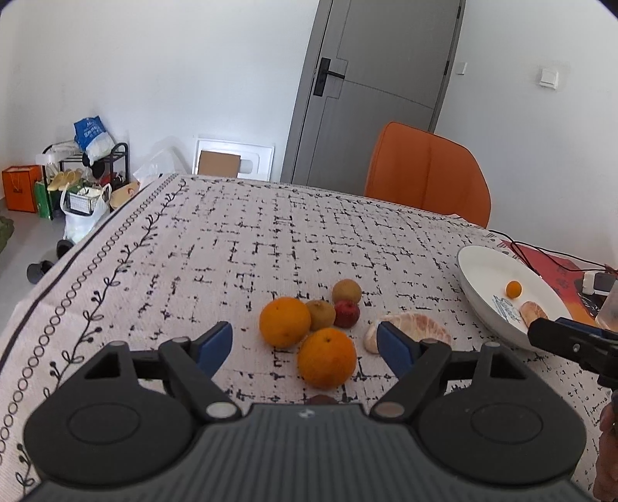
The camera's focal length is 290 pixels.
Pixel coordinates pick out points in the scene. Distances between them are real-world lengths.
Say how far the point at (461, 445) is from the point at (410, 277).
I get 30.0cm.

Estimate, in the real 3D scene, the distance from the point at (346, 160) to the point at (124, 298).
My estimate is 164.5cm.

How much further from the lens than the point at (124, 298) is the point at (410, 277)?
by 12.0cm

the depth at the point at (539, 175)?
That's 82.6cm.

Compare the depth of the point at (419, 123) and the point at (461, 445). Which is farther?
I'd go with the point at (419, 123).

How far is the point at (265, 112) away from the point at (539, 175)?
Close to 143.0cm.

